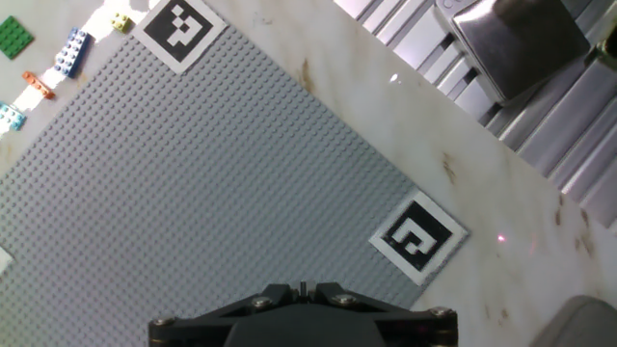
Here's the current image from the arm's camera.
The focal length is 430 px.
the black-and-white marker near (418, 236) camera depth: 0.426 meters
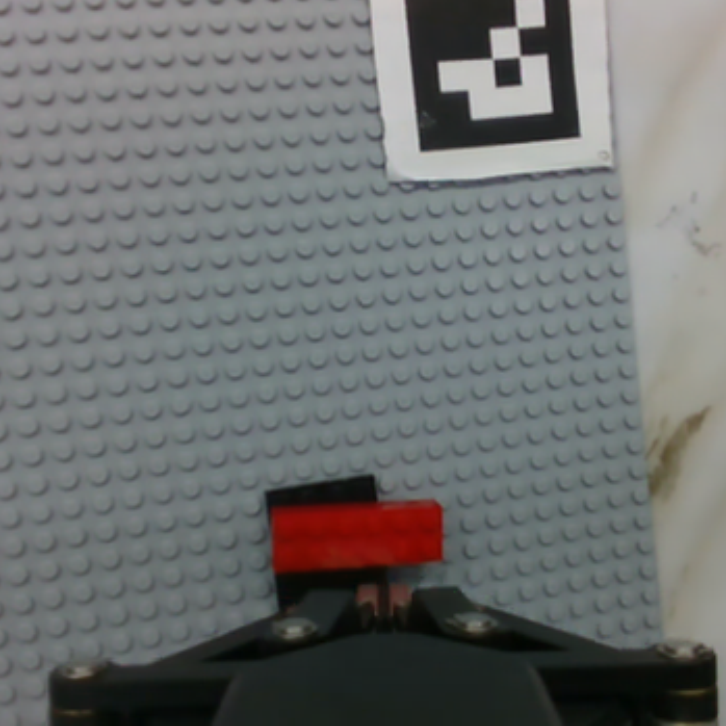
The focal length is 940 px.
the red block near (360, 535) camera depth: 0.264 meters
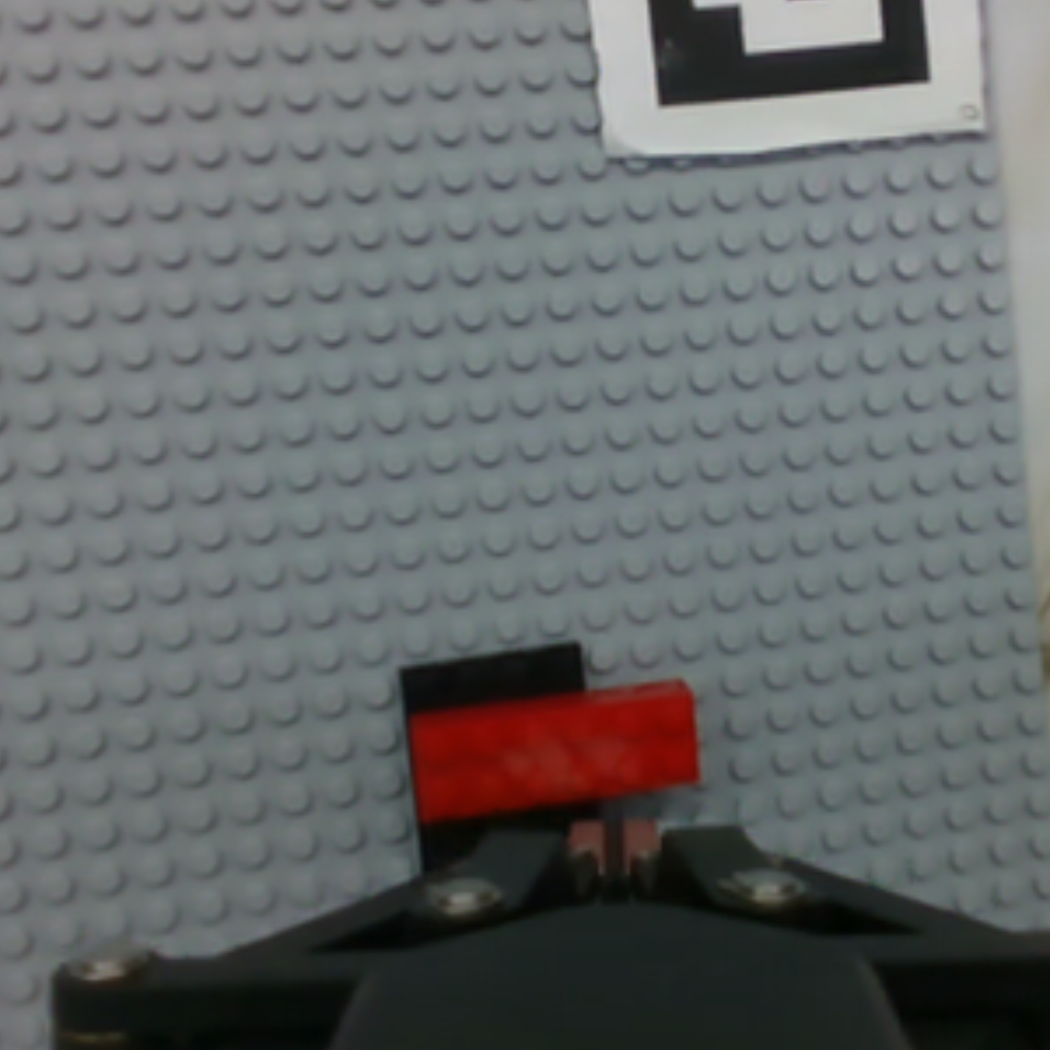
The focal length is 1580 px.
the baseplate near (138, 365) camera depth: 0.264 meters
